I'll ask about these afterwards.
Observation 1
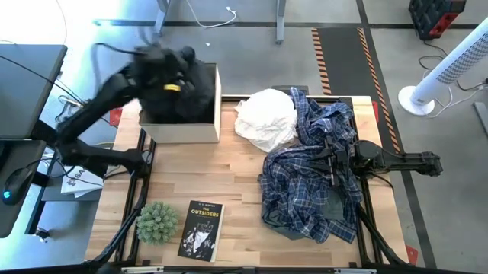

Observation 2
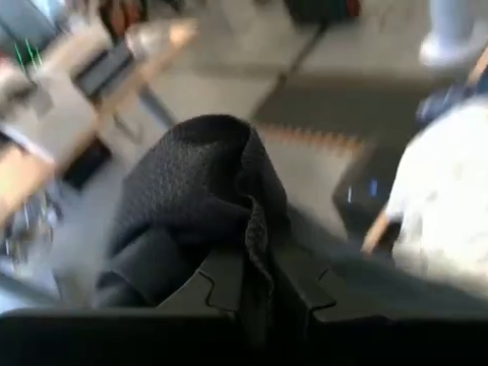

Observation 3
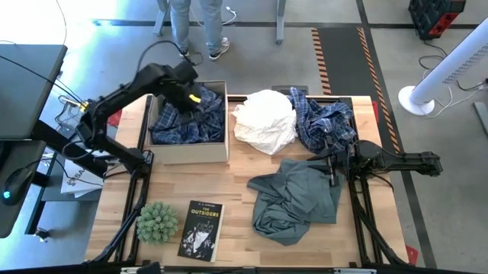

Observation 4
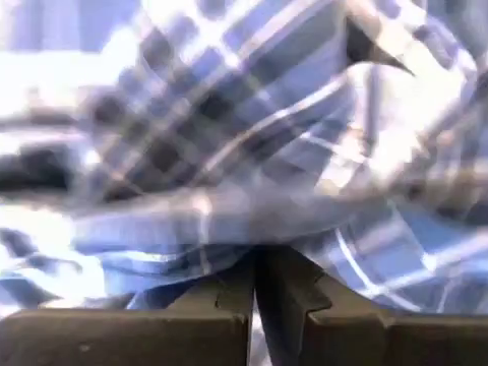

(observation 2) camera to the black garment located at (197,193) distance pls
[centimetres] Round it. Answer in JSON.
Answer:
{"result_cm": 11}
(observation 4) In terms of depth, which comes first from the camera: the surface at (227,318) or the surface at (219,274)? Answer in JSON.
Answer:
{"result": "surface at (227,318)"}
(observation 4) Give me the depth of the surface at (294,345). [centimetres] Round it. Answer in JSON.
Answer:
{"result_cm": 6}
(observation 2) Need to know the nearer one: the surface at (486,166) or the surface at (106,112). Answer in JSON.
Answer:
{"result": "surface at (486,166)"}
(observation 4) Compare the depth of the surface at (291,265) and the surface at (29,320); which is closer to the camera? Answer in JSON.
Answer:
{"result": "surface at (29,320)"}
